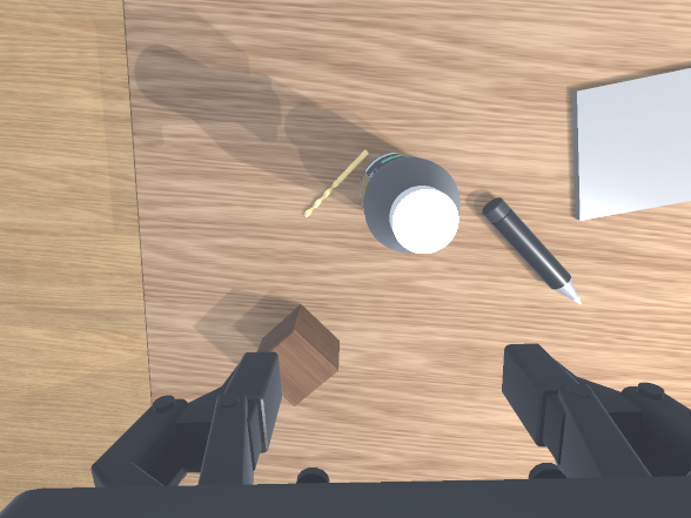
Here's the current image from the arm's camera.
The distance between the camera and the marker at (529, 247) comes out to 30 cm.
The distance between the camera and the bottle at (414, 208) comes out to 18 cm.
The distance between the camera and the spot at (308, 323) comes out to 31 cm.
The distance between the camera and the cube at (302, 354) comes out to 29 cm.
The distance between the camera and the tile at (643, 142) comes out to 29 cm.
